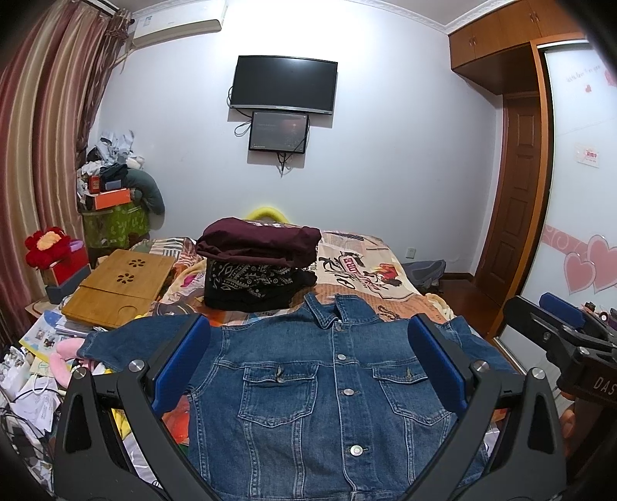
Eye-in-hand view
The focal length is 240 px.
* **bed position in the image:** (385, 265)
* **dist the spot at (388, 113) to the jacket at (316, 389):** 1857 mm
